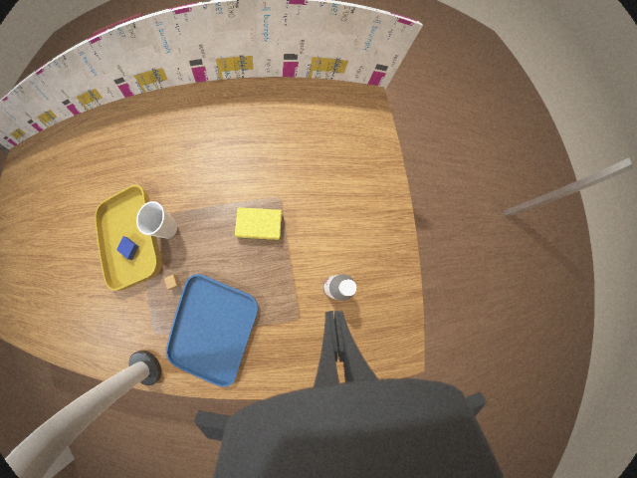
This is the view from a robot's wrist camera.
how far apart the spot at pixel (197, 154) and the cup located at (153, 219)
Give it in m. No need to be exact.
0.21 m.
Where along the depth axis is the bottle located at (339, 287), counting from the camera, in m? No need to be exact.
0.43 m.
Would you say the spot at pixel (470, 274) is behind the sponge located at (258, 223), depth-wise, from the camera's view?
Yep.
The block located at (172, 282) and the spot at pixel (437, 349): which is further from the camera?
The spot at pixel (437, 349).
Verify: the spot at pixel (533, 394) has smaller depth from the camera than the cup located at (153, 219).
Nope.
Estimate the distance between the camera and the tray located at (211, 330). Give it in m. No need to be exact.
0.47 m.
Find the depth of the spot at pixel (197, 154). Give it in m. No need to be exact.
0.54 m.
